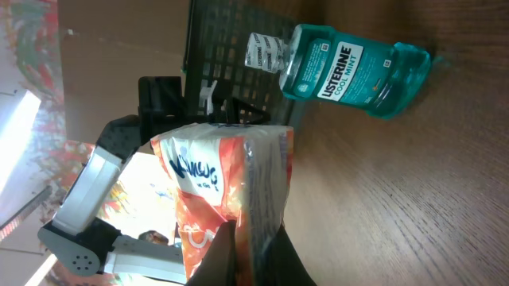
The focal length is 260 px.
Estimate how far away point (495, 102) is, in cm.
18.3
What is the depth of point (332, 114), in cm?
44.9
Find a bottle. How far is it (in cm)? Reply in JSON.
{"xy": [351, 71], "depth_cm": 24.5}
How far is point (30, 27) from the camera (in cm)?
220.3
